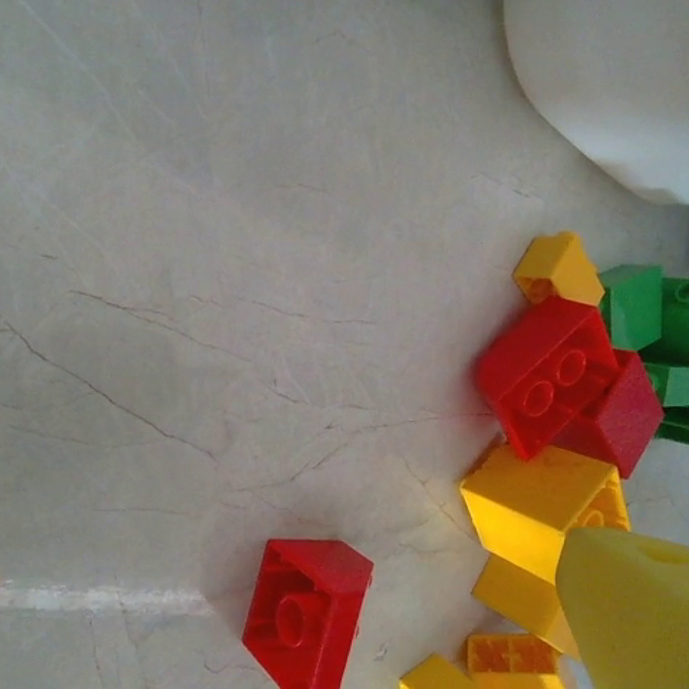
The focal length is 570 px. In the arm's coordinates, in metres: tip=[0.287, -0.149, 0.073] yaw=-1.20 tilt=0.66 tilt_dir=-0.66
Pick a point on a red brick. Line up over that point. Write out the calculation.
Red brick: pixel (307, 610)
Where the gripper would land: (146, 463)
Gap right in the picture ≈ 0.033 m
Gap up in the picture ≈ -0.041 m
Picture right, in the arm's axes = (cos(yaw), sin(yaw)) = (cos(-1.20), sin(-1.20)) = (0.362, -0.932)
Picture up, in the arm's axes = (-sin(yaw), cos(yaw)) = (0.932, 0.362)
Move = gap right * picture right + gap up * picture up = 0.033 * (0.362, -0.932) + (-0.041) * (0.932, 0.362) = (-0.026, -0.046) m
New position = tip + move = (0.287, -0.149) + (-0.026, -0.046) = (0.261, -0.195) m
Distance to move = sqrt((-0.026)^2 + (-0.046)^2) = 0.053 m
Lined up already (within 0.02 m)? 0.053 >= 0.02, so no
